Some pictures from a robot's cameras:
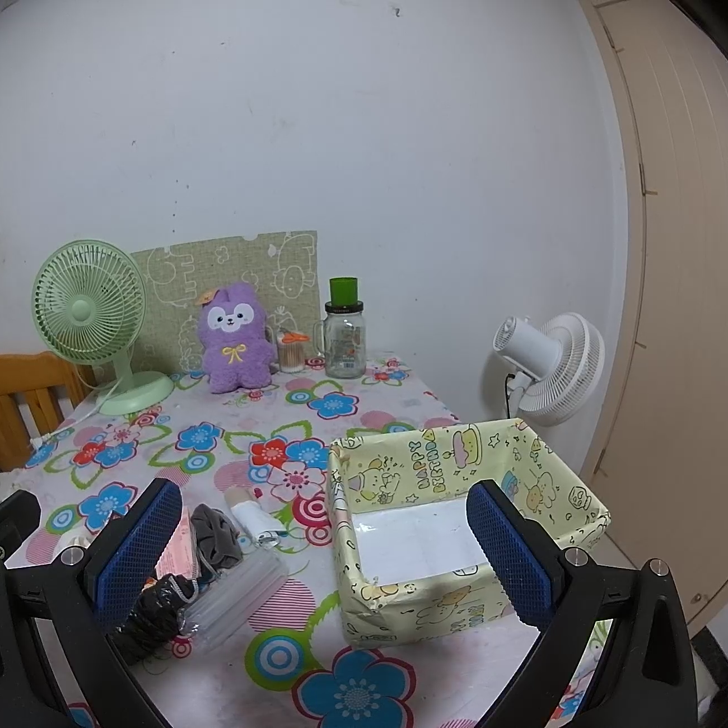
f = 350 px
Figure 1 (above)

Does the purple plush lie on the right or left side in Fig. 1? left
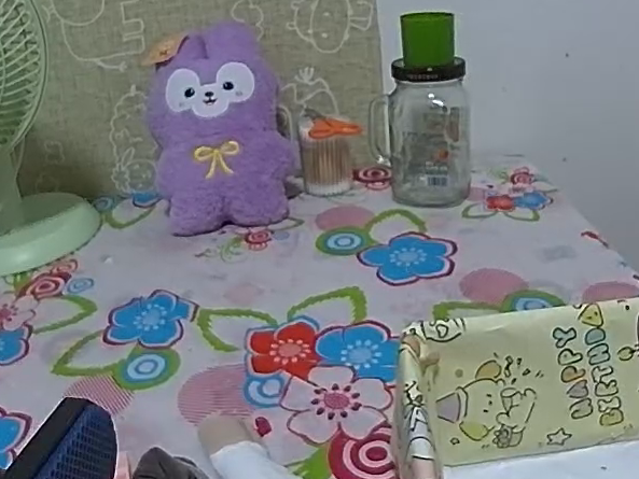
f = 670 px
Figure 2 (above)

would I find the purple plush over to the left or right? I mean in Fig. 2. left
